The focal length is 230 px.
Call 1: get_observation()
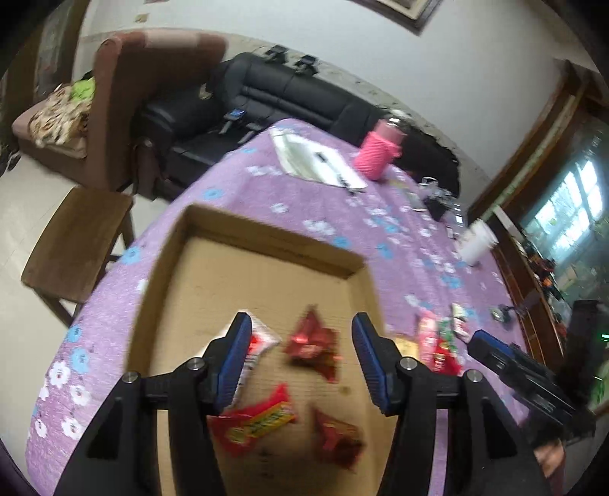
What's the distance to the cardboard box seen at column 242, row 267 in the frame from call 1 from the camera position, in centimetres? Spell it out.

Twenty-two centimetres

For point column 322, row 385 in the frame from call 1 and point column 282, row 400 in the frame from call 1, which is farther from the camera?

Point column 322, row 385 in the frame from call 1

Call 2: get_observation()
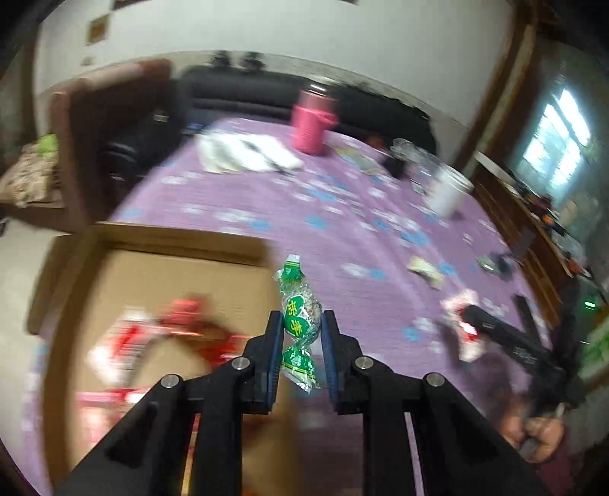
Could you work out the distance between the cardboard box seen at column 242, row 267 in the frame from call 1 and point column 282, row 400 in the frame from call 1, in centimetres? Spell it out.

Thirteen centimetres

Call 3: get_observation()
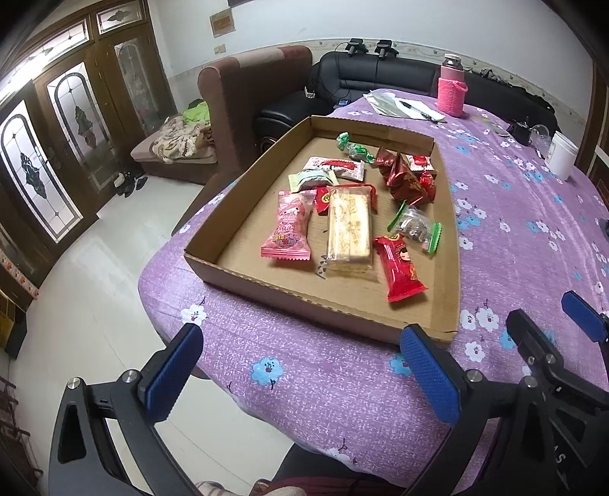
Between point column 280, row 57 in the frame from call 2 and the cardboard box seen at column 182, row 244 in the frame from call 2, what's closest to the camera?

The cardboard box seen at column 182, row 244 in the frame from call 2

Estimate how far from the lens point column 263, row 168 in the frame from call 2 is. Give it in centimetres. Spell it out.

Forty-one centimetres

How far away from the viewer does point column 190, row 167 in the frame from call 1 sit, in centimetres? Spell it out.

Ninety-five centimetres

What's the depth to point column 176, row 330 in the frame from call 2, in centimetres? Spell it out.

Fifteen centimetres

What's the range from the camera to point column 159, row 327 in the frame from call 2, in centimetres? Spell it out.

Seventeen centimetres

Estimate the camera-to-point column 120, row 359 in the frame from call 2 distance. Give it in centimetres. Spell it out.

Thirteen centimetres

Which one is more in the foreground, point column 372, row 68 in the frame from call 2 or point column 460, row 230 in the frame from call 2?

Point column 460, row 230 in the frame from call 2

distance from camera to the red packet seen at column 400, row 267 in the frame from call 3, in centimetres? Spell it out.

Seventeen centimetres

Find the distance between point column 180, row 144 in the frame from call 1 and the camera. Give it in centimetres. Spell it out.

Ninety-one centimetres

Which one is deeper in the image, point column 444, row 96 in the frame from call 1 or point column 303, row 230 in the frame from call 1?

Point column 444, row 96 in the frame from call 1

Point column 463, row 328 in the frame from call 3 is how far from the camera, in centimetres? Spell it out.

Fifteen centimetres

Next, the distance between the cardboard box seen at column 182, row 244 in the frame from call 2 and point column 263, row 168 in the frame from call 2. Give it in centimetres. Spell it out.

Twenty-five centimetres

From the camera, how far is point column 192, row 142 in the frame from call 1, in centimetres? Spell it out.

Ninety-five centimetres

